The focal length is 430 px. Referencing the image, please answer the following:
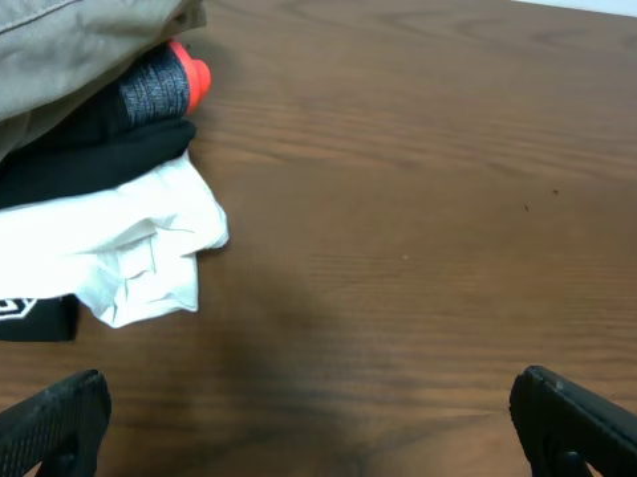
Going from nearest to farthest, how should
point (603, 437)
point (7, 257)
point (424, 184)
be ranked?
1. point (603, 437)
2. point (7, 257)
3. point (424, 184)

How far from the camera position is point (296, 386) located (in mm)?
212

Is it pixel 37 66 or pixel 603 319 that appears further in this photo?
pixel 603 319

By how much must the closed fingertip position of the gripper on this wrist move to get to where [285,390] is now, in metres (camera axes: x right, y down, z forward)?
(-0.014, 0.040, 0.115)

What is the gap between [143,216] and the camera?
20.3cm

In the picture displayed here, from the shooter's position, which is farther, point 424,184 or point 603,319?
point 424,184

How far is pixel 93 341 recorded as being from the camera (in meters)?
0.208

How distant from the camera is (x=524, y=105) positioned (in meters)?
0.415

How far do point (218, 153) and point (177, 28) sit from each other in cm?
9.7

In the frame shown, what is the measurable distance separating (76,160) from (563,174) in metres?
0.354

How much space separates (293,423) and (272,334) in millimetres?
46

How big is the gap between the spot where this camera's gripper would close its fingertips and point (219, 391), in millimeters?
124

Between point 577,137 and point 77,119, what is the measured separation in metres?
0.405

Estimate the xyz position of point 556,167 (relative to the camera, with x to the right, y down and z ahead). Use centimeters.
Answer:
(19.9, -5.9, 36.1)

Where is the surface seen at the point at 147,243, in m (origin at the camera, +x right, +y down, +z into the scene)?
(-0.085, 0.002, 0.213)

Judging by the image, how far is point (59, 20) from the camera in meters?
0.147

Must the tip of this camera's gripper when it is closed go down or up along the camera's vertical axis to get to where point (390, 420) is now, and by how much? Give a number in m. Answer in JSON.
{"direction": "down", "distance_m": 0.055}

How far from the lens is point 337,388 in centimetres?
21.5

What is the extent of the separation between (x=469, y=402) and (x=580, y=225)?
0.590 ft

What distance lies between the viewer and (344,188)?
0.303 meters

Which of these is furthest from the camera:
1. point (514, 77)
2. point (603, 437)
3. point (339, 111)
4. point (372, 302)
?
point (514, 77)

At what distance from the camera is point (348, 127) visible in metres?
0.347

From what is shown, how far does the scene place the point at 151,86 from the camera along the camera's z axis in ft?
0.688

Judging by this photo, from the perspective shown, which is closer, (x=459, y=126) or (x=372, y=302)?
(x=372, y=302)

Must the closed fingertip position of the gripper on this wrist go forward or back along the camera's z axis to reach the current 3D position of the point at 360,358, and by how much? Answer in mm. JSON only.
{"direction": "forward", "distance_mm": 132}

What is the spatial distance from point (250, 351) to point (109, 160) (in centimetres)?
11.5

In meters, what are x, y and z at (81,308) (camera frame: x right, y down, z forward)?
(-0.121, 0.036, 0.217)
